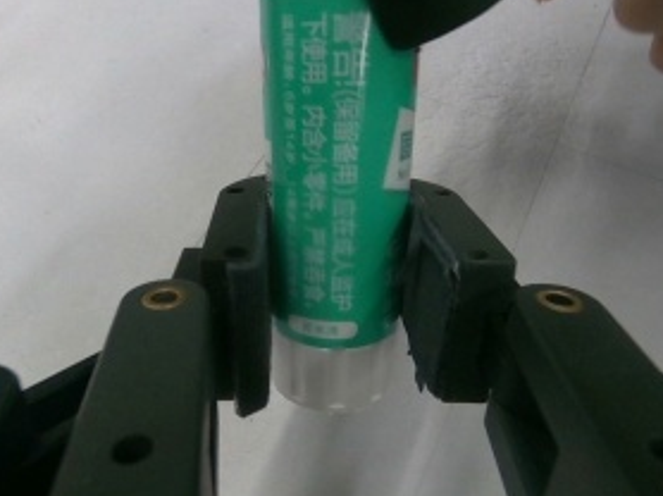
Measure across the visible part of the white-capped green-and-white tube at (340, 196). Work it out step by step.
Actual size: about 2.3 cm
Opposite edges: (273, 199), (406, 194)
Size in the image = sqrt((406 - 273)^2 + (199 - 194)^2) = 133 px
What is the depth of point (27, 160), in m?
0.19
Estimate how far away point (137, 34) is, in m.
0.23
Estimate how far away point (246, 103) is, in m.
0.20
